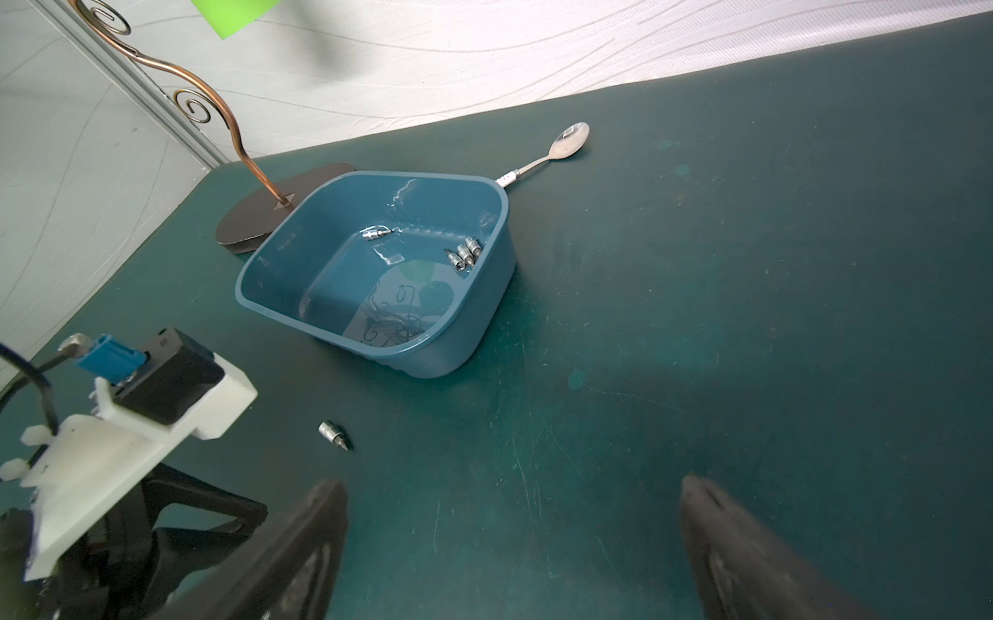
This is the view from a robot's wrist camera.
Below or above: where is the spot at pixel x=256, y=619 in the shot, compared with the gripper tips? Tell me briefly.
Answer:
In the shot, the spot at pixel x=256, y=619 is below the gripper tips.
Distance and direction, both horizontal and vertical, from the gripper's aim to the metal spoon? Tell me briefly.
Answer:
7.9cm right and 7.1cm up in the end effector's frame.
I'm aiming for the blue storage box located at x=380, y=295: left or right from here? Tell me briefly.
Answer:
The answer is left.
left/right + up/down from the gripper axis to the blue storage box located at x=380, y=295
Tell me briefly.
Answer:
Move 12.4cm left and 6.1cm down.
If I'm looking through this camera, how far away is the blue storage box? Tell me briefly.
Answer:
35.0cm, roughly.
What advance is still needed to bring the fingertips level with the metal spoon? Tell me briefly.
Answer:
Around 37.3cm to go.
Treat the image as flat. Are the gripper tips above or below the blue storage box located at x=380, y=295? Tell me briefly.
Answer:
In the image, the gripper tips are below the blue storage box located at x=380, y=295.
